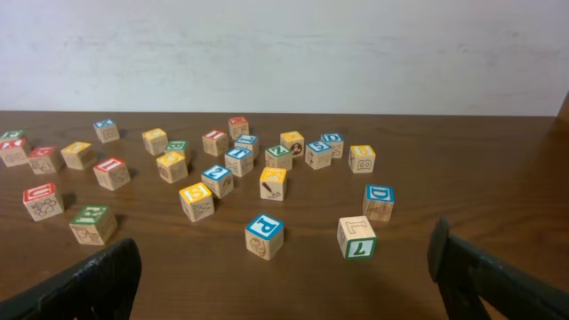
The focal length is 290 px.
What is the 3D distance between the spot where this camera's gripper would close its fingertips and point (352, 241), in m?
0.204

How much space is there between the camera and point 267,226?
0.960 ft

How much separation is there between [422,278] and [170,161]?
1.092ft

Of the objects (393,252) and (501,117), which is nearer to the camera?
(393,252)

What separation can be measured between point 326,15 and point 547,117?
50.9 centimetres

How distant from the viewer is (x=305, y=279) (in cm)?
27.4

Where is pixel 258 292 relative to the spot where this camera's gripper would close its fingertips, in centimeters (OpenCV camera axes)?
(-2.1, 8.7, 16.9)

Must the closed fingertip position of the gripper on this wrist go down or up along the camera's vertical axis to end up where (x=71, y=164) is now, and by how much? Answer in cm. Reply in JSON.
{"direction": "up", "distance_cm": 2.5}

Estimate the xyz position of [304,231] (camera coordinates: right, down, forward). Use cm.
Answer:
(2.6, 8.3, 32.7)

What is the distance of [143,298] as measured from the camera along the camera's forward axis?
10.17 inches

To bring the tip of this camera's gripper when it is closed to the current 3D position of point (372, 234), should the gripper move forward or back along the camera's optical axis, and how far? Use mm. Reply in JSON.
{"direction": "forward", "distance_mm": 188}

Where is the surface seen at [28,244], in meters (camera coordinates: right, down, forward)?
(-0.277, 0.094, 0.312)

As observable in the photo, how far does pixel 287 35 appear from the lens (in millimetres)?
537

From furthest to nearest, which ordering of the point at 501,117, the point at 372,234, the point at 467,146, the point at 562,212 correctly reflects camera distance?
the point at 501,117
the point at 467,146
the point at 562,212
the point at 372,234

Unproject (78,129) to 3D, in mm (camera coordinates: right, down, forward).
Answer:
(-394, -57, 555)

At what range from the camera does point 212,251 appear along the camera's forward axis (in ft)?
0.998

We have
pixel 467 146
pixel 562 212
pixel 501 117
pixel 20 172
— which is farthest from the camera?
pixel 501 117

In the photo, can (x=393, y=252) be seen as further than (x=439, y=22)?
No

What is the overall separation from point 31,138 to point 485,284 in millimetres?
690

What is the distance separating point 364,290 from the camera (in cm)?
26.4

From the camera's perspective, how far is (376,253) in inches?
11.79

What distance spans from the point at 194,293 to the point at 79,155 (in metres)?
0.303

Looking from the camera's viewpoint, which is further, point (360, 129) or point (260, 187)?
point (360, 129)

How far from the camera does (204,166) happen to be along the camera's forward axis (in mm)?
442

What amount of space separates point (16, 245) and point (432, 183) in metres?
0.512

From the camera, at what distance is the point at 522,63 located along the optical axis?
0.552 meters

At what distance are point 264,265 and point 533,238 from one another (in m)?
0.298
